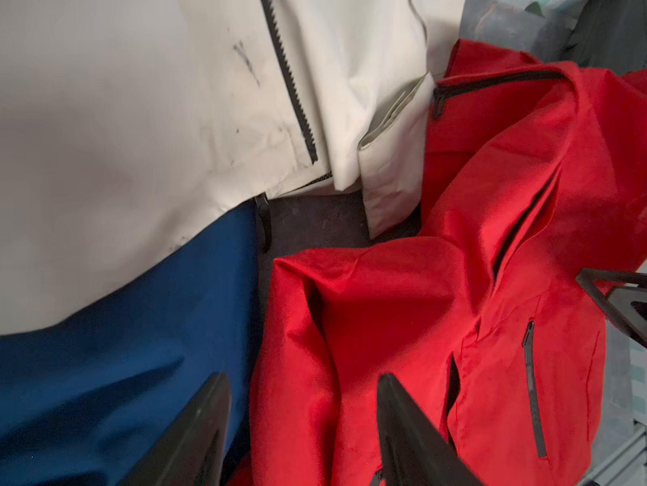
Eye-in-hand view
which farther the spot at pixel (271, 147) or the spot at pixel (289, 376):
The spot at pixel (271, 147).
camera depth of the spot at pixel (121, 242):
11.1 centimetres.
distance from the spot at pixel (41, 304) to the spot at pixel (199, 315):
5.9 centimetres.
direct distance the spot at pixel (271, 147)–the spot at pixel (44, 291):
13.8 centimetres.
the spot at pixel (44, 291) distance from viewpoint:
8.7 centimetres.
the spot at pixel (199, 315) depth value:
13.1 centimetres.
